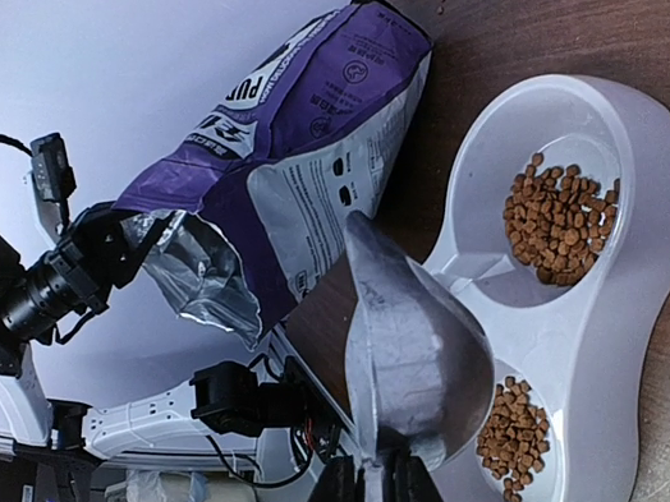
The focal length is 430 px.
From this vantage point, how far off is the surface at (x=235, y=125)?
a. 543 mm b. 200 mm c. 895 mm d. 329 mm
d. 329 mm
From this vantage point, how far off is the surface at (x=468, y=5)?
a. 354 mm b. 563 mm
a. 354 mm
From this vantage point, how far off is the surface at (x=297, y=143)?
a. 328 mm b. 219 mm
a. 328 mm
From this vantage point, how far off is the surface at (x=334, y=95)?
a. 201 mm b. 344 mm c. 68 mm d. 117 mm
b. 344 mm
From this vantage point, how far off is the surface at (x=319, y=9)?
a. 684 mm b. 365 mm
a. 684 mm
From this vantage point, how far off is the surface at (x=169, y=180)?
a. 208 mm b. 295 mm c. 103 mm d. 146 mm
b. 295 mm
